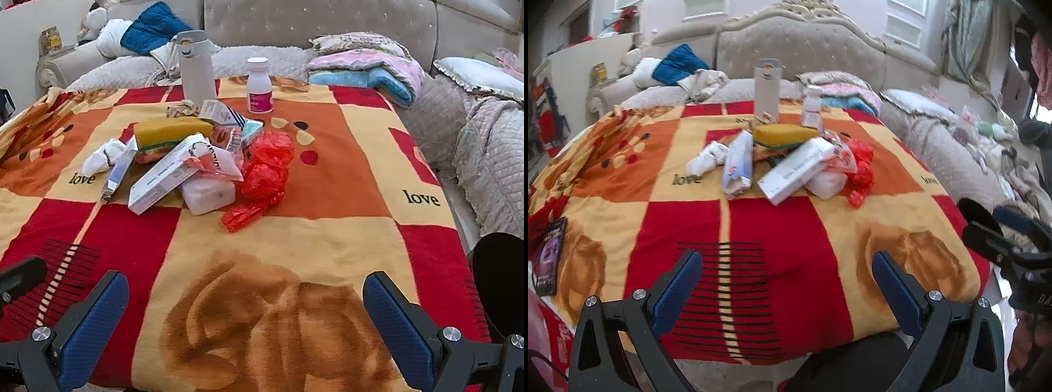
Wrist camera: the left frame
Could you tell me the width of the red bag at 262,177?
Options: 3.8 inches | 1.0 inches | 2.0 inches
2.0 inches

I want to know how far the white box at 167,179 is from the camera.
Options: 12.4 inches | 7.2 inches
12.4 inches

Guess how far the sponge at 171,134 is from the lens.
Options: 2.9 inches | 13.2 inches | 6.2 inches | 28.0 inches
13.2 inches

